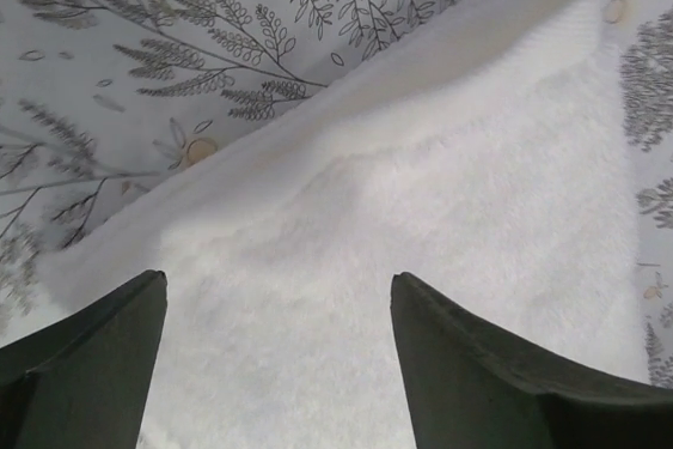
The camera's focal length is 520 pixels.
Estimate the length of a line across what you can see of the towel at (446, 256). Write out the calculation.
Actual size ≈ 20.8 cm
Opposite edges: (148, 438), (626, 147)
Size in pixels = √((626 - 148)² + (438 - 147)²) = 560 px
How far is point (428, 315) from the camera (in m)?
0.11
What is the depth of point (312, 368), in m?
0.21
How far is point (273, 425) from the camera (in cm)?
21.4
